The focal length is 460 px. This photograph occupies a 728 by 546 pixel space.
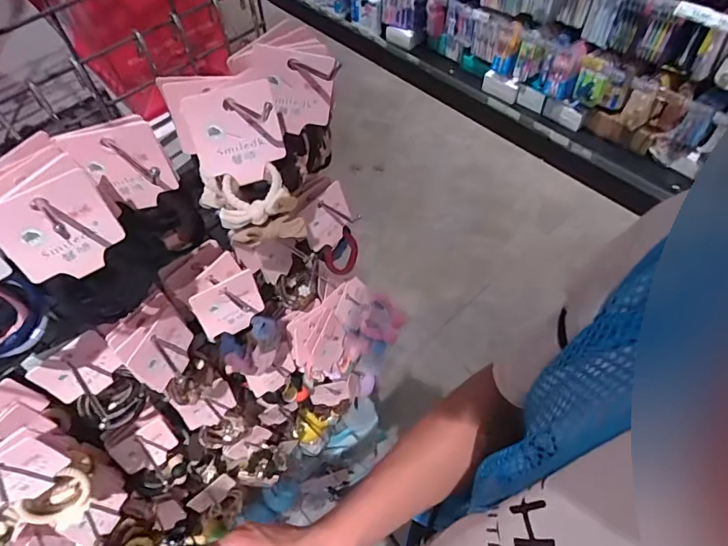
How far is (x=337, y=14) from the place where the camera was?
8.374 feet

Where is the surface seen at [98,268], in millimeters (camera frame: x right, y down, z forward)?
(-158, -3, 265)

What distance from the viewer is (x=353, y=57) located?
261.8 cm

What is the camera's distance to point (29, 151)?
25.2cm

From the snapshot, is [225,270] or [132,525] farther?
[132,525]

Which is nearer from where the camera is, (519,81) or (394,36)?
(519,81)

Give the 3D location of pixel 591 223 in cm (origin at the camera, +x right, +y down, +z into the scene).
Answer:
(98.2, -22.2, 204.9)

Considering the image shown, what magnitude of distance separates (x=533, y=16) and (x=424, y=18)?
587 mm

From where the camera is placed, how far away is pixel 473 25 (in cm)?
208.8

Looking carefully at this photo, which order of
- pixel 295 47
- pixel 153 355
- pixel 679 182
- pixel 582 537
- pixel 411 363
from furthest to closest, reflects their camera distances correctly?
1. pixel 679 182
2. pixel 411 363
3. pixel 153 355
4. pixel 295 47
5. pixel 582 537

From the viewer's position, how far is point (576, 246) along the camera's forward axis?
196.3 centimetres

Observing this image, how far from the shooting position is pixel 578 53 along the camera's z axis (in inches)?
72.55

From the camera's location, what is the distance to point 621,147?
6.721ft

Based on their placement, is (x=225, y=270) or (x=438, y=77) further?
(x=438, y=77)

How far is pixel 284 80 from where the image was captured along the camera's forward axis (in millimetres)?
305

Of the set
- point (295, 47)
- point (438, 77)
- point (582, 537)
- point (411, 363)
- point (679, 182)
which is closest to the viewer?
point (582, 537)

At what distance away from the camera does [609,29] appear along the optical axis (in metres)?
1.767

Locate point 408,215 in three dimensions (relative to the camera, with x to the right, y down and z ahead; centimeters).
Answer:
(20.5, -27.1, 215.1)

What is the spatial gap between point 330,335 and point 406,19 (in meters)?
2.314

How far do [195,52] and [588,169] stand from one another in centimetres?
208.0

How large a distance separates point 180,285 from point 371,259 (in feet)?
5.249

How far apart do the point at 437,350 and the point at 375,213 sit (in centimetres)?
79.1

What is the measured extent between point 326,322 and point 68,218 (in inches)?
12.46
